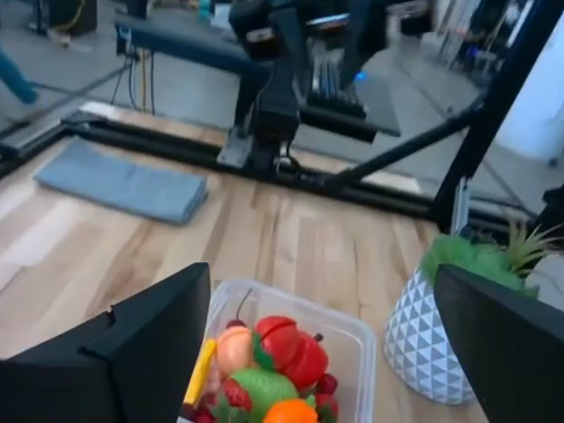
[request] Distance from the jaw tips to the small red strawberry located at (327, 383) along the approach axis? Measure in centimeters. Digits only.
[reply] 21.2
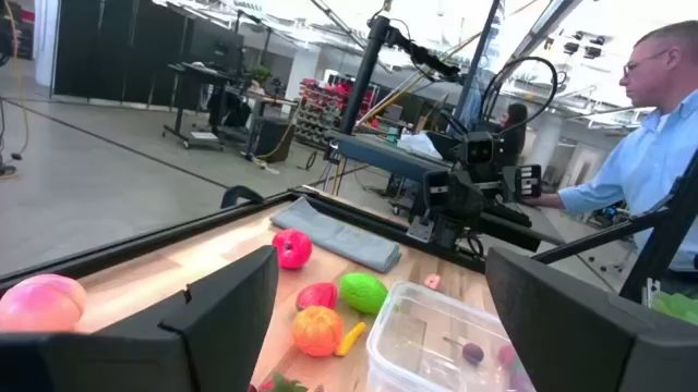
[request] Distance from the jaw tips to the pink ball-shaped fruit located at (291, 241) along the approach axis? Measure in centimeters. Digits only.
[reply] 29.5
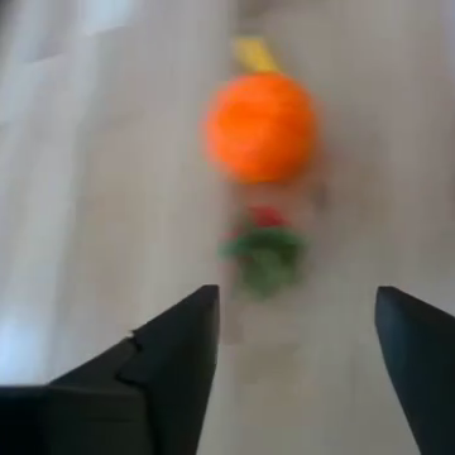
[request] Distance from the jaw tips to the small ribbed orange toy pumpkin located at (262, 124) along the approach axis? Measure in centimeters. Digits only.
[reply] 9.3
